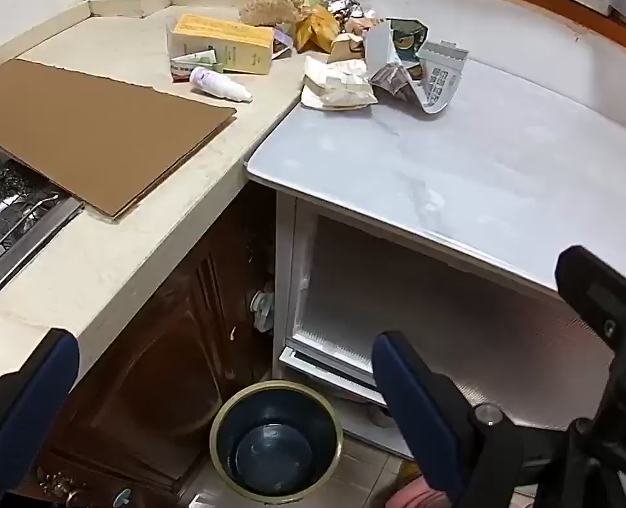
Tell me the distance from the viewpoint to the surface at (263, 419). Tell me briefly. About 81.5 centimeters from the camera.
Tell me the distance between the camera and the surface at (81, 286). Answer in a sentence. The camera is 22.7 centimeters from the surface at (81, 286).
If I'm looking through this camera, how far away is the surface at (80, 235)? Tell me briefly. 25.2 centimeters or so.
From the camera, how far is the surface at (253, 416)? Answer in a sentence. That's 78.1 centimeters.
